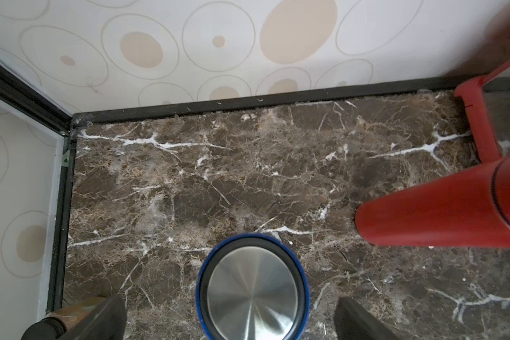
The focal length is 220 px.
Prompt: gap between jaw tips and the silver cap located at (251, 298)? Round it.
Response: 0.03 m

